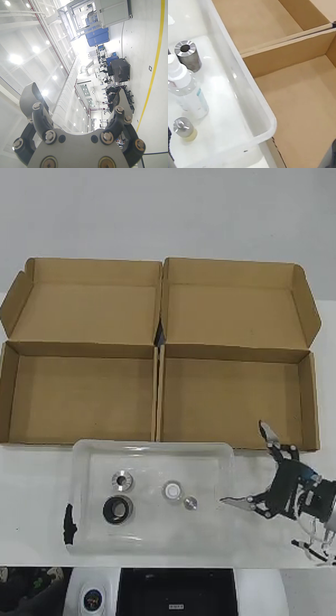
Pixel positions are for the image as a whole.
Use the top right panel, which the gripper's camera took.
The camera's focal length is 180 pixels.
ok so the stubby metal plug @ [184, 127] and the grey steel bushing @ [188, 54], which one is further away from the camera in this shot
Reply in plain English. Answer: The grey steel bushing, I'd say.
What does the stubby metal plug @ [184, 127] measure across? Reply in plain English. Answer: That'd be about 24 millimetres.
